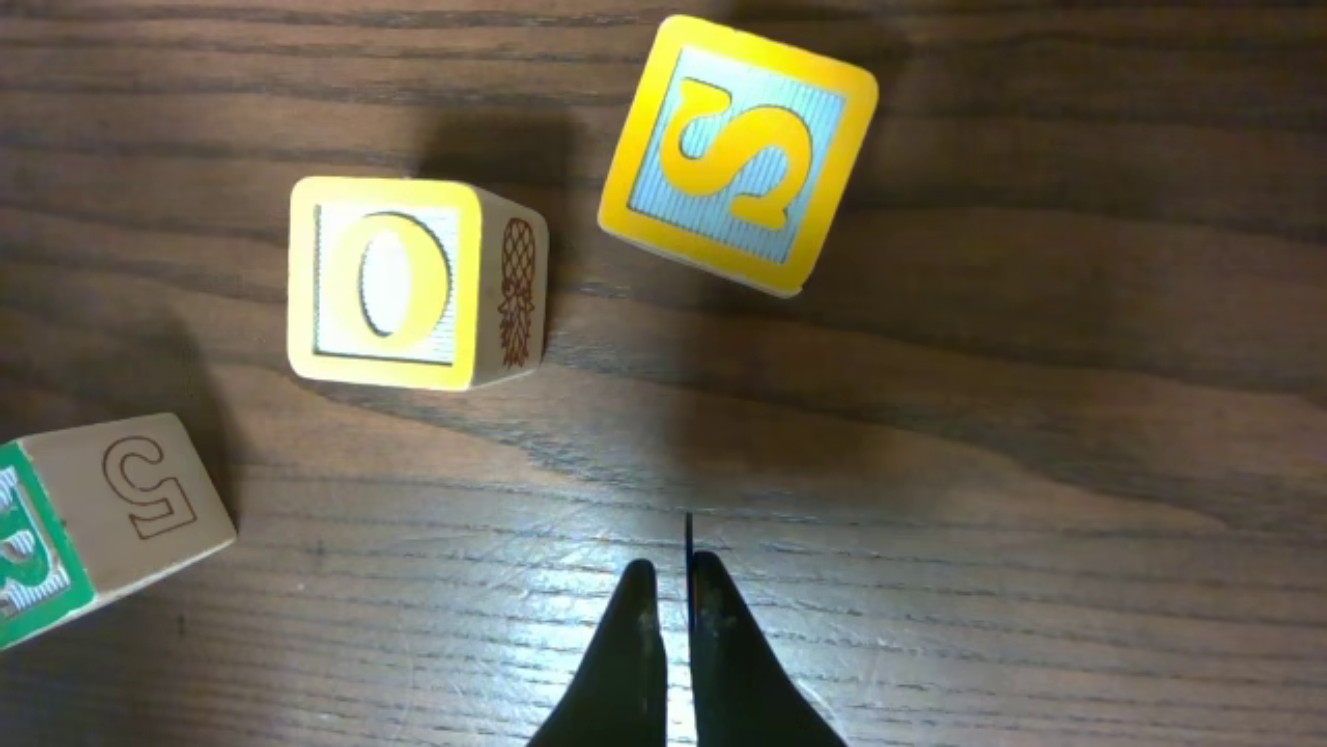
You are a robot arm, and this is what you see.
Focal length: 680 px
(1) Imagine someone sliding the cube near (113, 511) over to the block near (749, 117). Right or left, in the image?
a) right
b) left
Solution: a
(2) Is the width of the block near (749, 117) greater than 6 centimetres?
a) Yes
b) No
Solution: b
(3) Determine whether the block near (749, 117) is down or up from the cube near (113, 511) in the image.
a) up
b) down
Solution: a
